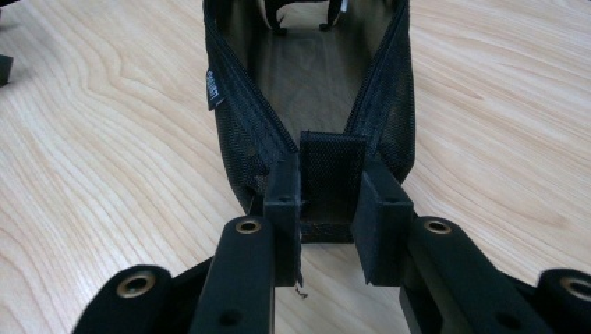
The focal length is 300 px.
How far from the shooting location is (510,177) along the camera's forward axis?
17.2cm

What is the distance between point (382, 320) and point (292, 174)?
8.9cm

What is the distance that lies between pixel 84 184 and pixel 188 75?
10.8 centimetres

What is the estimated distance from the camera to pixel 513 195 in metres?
0.166

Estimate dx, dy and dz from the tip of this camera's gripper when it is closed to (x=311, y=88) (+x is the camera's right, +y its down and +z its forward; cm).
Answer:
(0.3, -6.4, 10.9)

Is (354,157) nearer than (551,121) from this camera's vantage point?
Yes

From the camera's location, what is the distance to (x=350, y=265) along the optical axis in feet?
0.481

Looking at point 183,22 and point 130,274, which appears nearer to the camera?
point 130,274

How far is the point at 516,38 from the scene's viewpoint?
251 millimetres

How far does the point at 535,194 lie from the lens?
0.165 m

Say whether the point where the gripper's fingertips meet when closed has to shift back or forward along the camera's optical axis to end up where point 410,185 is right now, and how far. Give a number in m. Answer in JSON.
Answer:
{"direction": "forward", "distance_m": 0.059}

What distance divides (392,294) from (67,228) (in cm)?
17.1

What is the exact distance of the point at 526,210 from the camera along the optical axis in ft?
0.524

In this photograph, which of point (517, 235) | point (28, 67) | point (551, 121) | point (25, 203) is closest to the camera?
point (517, 235)

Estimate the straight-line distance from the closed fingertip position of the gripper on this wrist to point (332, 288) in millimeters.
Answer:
58

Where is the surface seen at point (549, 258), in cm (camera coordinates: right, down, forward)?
(12.3, 4.4, 14.5)

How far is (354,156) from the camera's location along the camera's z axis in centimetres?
8.8

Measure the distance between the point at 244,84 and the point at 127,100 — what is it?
0.502 feet

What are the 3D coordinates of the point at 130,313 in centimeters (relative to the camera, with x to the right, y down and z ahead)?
(-2.8, 2.5, 5.1)

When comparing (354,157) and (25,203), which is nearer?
(354,157)

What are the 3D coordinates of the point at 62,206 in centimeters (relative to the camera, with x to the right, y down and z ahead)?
(-13.3, 2.3, 17.1)

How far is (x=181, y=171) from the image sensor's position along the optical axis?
0.183 meters

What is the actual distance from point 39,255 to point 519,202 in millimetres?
254

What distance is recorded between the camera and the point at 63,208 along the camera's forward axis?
17.1 centimetres

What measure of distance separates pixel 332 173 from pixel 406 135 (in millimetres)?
39

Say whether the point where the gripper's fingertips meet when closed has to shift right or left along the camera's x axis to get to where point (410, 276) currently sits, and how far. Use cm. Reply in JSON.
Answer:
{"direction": "right", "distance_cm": 1.9}

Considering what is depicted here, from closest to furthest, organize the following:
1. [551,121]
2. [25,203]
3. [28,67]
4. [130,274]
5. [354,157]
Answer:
[130,274]
[354,157]
[25,203]
[551,121]
[28,67]
